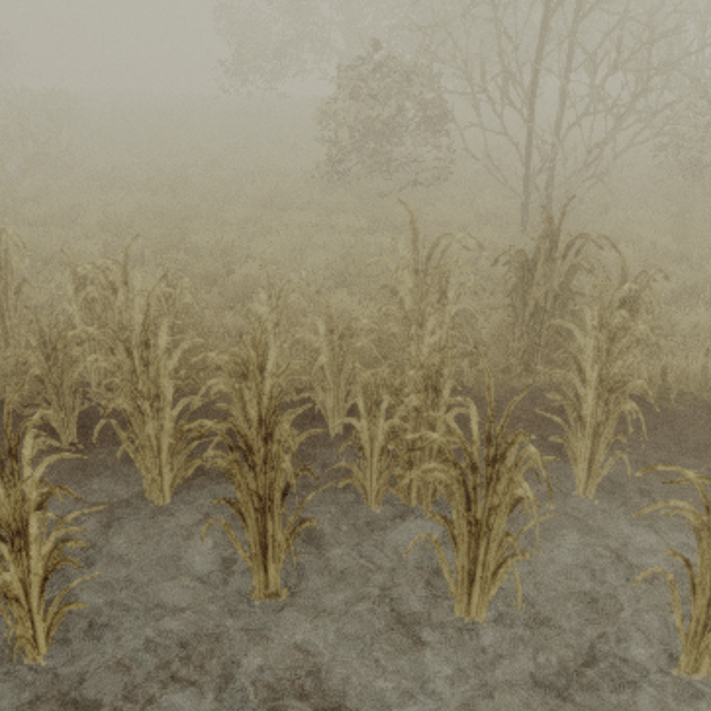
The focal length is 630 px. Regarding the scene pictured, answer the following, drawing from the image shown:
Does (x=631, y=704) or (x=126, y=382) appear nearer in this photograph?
(x=631, y=704)

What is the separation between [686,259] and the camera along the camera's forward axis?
10.3 metres

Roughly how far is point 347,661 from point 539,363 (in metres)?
4.08

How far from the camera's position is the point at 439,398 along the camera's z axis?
479 centimetres

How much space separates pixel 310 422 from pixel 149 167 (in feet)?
39.1

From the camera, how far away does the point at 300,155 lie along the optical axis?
16.0m

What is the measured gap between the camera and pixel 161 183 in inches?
501

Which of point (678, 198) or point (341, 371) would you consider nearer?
point (341, 371)

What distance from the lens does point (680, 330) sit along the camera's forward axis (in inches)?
289

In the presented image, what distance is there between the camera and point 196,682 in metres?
3.94

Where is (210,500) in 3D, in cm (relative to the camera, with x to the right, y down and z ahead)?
(-123, 117, 526)

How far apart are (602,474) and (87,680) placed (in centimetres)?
392

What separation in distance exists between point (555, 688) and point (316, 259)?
6189 millimetres

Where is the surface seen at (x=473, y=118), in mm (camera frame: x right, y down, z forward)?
(4176, -8705, 22490)

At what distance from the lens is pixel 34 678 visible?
12.7 feet

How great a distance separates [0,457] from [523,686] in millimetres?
3416

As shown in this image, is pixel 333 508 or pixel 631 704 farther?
pixel 333 508

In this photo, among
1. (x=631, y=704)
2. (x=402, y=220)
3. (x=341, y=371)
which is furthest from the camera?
(x=402, y=220)

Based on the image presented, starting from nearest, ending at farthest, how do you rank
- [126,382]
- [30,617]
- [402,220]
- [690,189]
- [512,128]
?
1. [30,617]
2. [126,382]
3. [402,220]
4. [690,189]
5. [512,128]

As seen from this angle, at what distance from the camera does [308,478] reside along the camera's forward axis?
5.55 m

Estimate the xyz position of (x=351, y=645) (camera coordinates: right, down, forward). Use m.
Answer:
(-0.06, 1.79, 4.23)

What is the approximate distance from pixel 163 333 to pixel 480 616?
287 centimetres

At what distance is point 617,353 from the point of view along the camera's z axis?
530 centimetres
